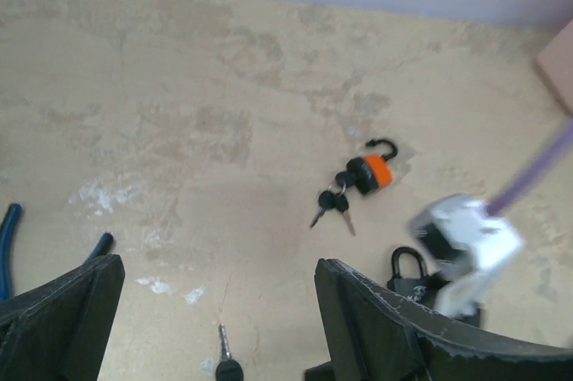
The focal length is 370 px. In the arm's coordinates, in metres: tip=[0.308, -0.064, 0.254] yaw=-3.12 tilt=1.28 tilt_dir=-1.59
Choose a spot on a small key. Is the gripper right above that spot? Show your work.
Small key: at (228, 372)
Where the gripper would land: (196, 328)
Error right in the image ≈ 0.032 m
Error up in the image ≈ -0.041 m
Image right, in the arm's axes = (cos(yaw), sin(yaw)) = (cos(-3.12), sin(-3.12)) = (-1.000, -0.022)
Image up, in the arm's axes = (-sin(yaw), cos(yaw)) = (0.022, -1.000)
Move = error right × image right + error up × image up = 0.032 × (-1.000, -0.022) + (-0.041) × (0.022, -1.000) = (-0.033, 0.040) m
Target = tip + move = (0.308, -0.064) + (-0.033, 0.040) = (0.275, -0.024) m
Length of the move = √((-0.033)² + 0.040²) = 0.052 m
Lined up (within 0.02 m)? 0.052 ≥ 0.02, so no
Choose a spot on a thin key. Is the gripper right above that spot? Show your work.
Thin key: at (340, 198)
Where the gripper would land: (196, 328)
Error right in the image ≈ 0.165 m
Error up in the image ≈ 0.150 m
Image right, in the arm's axes = (cos(yaw), sin(yaw)) = (cos(-3.12), sin(-3.12)) = (-1.000, -0.022)
Image up, in the arm's axes = (-sin(yaw), cos(yaw)) = (0.022, -1.000)
Move = error right × image right + error up × image up = 0.165 × (-1.000, -0.022) + 0.150 × (0.022, -1.000) = (-0.162, -0.154) m
Target = tip + move = (0.308, -0.064) + (-0.162, -0.154) = (0.146, -0.218) m
Length of the move = √((-0.162)² + (-0.154)²) = 0.224 m
Lined up (within 0.02 m)? 0.224 ≥ 0.02, so no
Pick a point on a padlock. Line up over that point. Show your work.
Padlock: at (370, 169)
Where the gripper would land: (196, 328)
Error right in the image ≈ 0.199 m
Error up in the image ≈ 0.184 m
Image right, in the arm's axes = (cos(yaw), sin(yaw)) = (cos(-3.12), sin(-3.12)) = (-1.000, -0.022)
Image up, in the arm's axes = (-sin(yaw), cos(yaw)) = (0.022, -1.000)
Move = error right × image right + error up × image up = 0.199 × (-1.000, -0.022) + 0.184 × (0.022, -1.000) = (-0.195, -0.188) m
Target = tip + move = (0.308, -0.064) + (-0.195, -0.188) = (0.113, -0.252) m
Length of the move = √((-0.195)² + (-0.188)²) = 0.271 m
Already lined up (within 0.02 m)? 0.271 ≥ 0.02, so no
